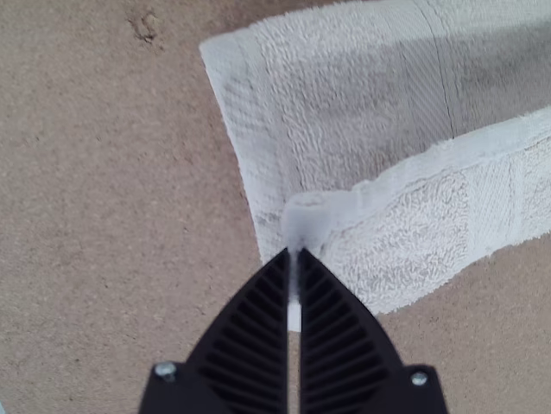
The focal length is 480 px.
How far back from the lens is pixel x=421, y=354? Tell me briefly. The z-distance from the camera to pixel x=421, y=354 is 19.6 centimetres.
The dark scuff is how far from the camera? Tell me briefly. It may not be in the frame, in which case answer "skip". The dark scuff is at a depth of 17.4 centimetres.
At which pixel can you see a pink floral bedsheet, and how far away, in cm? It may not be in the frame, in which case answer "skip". skip
